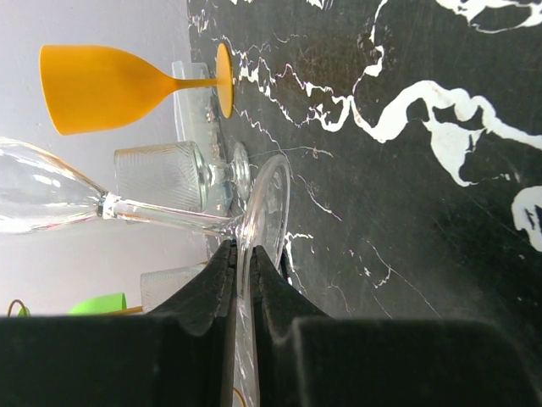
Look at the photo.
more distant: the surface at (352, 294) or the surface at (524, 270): the surface at (352, 294)
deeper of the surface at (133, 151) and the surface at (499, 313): the surface at (133, 151)
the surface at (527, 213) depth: 8.5 centimetres
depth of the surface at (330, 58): 16.1 centimetres
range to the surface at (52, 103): 30.4 centimetres
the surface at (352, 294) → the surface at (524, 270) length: 9.1 centimetres
